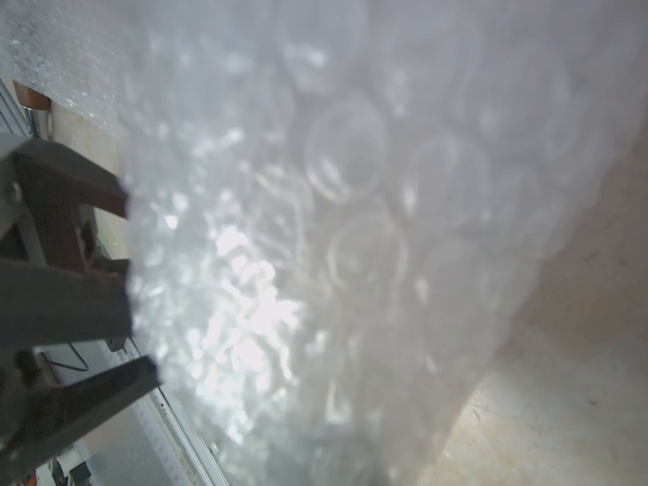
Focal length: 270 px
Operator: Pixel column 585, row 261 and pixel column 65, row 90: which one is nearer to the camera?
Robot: pixel column 585, row 261
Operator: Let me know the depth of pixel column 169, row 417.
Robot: approx. 10.8 inches
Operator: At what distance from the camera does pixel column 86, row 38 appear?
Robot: approx. 8.6 inches
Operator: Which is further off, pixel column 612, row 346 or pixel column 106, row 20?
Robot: pixel column 106, row 20
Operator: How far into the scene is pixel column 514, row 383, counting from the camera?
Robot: approx. 4.0 inches
